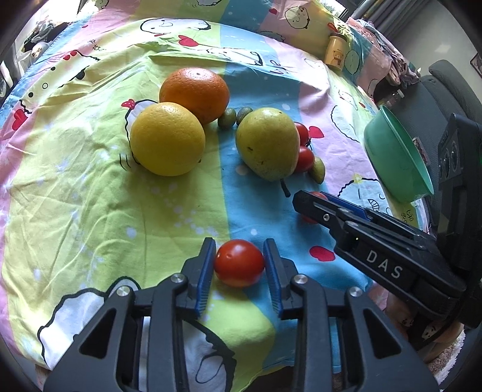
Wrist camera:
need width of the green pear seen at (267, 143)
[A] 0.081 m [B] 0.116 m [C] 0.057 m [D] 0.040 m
[C] 0.057 m
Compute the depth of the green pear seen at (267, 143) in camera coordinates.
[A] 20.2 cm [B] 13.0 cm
[B] 13.0 cm
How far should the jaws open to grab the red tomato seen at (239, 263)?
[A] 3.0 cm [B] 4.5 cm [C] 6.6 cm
[A] 3.0 cm
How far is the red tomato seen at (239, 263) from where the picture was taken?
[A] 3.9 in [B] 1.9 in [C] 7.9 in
[A] 3.9 in
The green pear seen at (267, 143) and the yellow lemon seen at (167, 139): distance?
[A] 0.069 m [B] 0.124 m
[A] 0.069 m
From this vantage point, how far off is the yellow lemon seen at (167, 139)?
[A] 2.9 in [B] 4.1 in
[B] 4.1 in
